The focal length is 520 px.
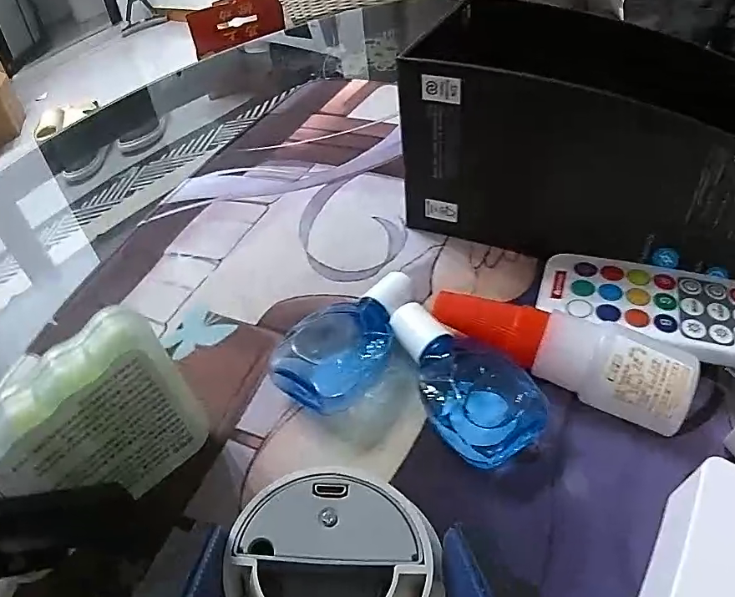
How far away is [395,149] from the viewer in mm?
251

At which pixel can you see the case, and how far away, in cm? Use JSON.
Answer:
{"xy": [78, 424], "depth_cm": 10.4}

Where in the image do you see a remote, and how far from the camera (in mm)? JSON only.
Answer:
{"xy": [663, 311], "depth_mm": 149}

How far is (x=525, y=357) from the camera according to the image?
14.3 centimetres

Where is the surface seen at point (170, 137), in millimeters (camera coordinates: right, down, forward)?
(-122, -108, 302)

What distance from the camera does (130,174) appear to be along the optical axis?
0.275 m

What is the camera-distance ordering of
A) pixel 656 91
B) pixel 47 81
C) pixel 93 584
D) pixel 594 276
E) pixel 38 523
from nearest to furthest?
1. pixel 38 523
2. pixel 93 584
3. pixel 594 276
4. pixel 656 91
5. pixel 47 81

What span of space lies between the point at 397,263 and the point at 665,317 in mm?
97

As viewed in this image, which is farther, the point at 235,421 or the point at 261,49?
the point at 261,49

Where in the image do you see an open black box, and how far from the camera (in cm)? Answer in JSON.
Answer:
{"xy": [605, 165], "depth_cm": 14.7}

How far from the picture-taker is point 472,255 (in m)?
0.193

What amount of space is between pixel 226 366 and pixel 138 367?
0.056 meters

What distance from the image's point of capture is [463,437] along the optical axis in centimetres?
13.1

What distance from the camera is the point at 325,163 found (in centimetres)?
24.7

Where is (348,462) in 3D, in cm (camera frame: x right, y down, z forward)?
(-0.5, 4.6, 13.8)

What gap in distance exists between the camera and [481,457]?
128mm

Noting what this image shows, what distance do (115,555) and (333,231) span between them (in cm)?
14.4

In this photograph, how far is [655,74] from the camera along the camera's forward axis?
204mm

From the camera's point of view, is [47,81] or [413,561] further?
[47,81]

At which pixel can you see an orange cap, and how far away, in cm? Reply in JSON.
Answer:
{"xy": [495, 325], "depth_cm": 14.7}
